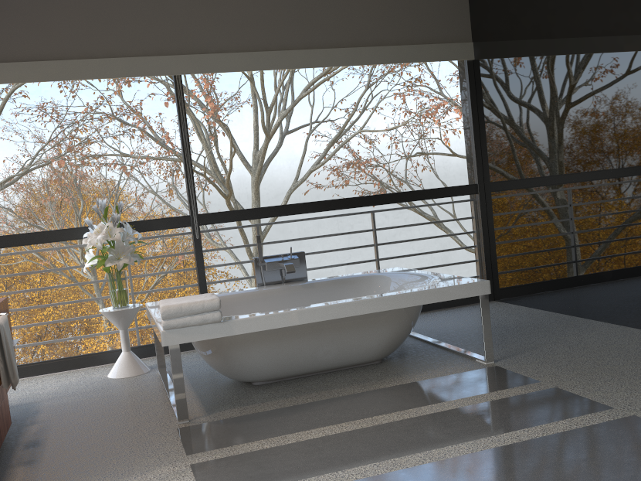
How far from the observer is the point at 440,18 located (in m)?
6.06

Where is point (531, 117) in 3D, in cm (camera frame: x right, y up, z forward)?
(167, 97, 547)

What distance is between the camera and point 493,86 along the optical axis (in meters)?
5.93

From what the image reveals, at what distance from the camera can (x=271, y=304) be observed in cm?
486

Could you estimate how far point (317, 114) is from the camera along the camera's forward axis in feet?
24.9

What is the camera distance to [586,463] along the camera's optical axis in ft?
8.47

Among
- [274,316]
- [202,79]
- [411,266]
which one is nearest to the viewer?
[274,316]

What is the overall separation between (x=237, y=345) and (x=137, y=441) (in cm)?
82

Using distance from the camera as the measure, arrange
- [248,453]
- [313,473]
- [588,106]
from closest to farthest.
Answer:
[313,473] → [248,453] → [588,106]

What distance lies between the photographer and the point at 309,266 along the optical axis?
7.32 metres

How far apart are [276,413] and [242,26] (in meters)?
3.28

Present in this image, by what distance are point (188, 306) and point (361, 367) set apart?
1332mm

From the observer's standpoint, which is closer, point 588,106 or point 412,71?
point 588,106

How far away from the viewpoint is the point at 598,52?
15.4 ft

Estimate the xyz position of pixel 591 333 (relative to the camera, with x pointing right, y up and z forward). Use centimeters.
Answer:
(183, -63, 464)

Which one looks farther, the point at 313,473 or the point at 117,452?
the point at 117,452

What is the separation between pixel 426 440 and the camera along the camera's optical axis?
2986mm

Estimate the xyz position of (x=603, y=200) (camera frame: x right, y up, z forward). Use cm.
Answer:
(197, 28, 481)

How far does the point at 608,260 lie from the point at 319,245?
328 centimetres

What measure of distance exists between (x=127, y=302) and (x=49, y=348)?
48.0 metres

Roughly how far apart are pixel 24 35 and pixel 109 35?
0.60 m

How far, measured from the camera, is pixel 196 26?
5.41m

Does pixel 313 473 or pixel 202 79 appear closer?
pixel 313 473
